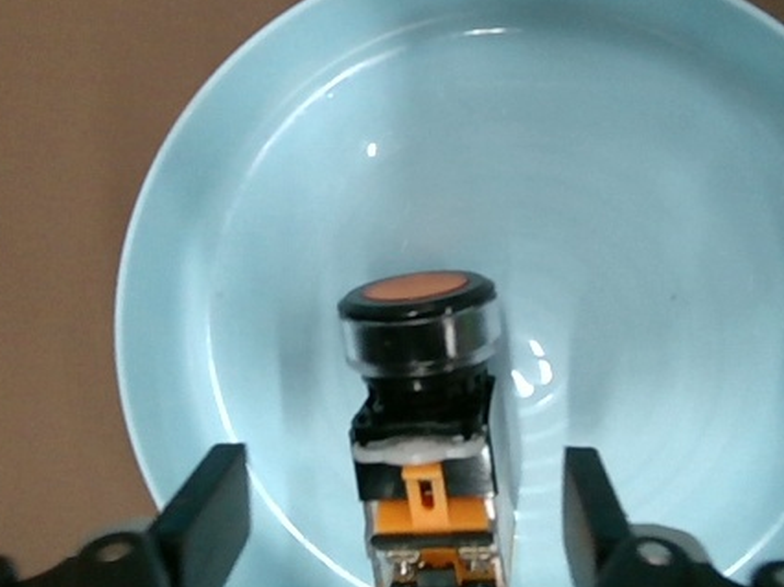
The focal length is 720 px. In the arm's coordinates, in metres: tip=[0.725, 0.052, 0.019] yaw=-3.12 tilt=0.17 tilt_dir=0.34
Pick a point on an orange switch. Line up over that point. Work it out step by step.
Orange switch: at (422, 424)
Going straight down, the gripper lands at: (404, 500)
Gap right in the picture ~ 0.009 m
Gap up in the picture ~ 0.027 m
Picture right, in the arm's axes = (cos(yaw), sin(yaw)) = (cos(-3.12), sin(-3.12)) = (-1.000, -0.022)
Picture up, in the arm's axes = (-sin(yaw), cos(yaw)) = (0.022, -1.000)
Move = gap right * picture right + gap up * picture up = 0.009 * (-1.000, -0.022) + 0.027 * (0.022, -1.000) = (-0.008, -0.027) m
Target = tip + move = (0.725, 0.052) + (-0.008, -0.027) = (0.717, 0.025) m
Length of the move = sqrt((-0.008)**2 + (-0.027)**2) = 0.028 m
Lined up before the move (within 0.02 m)? 0.028 >= 0.02, so no
